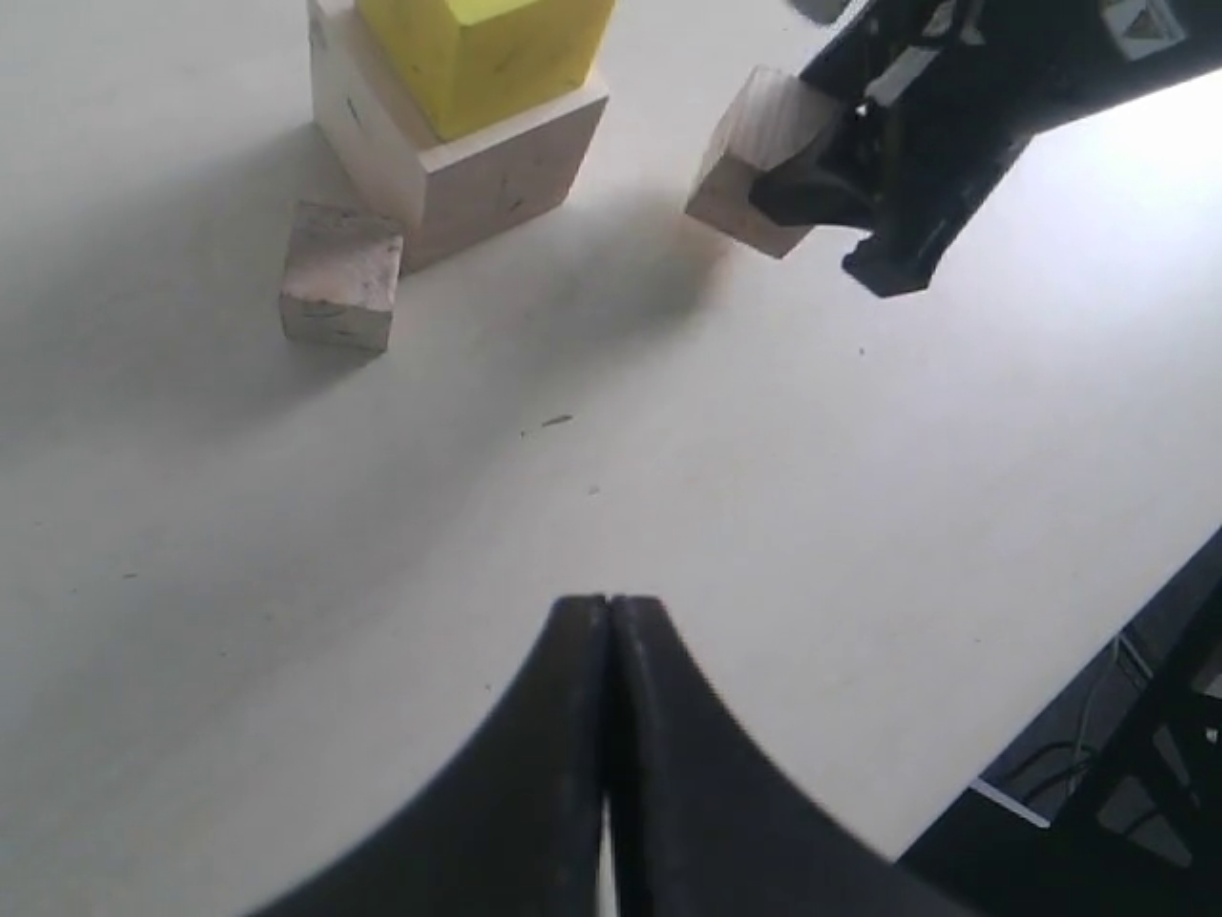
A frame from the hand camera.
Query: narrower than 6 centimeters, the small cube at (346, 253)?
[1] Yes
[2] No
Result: [1] Yes
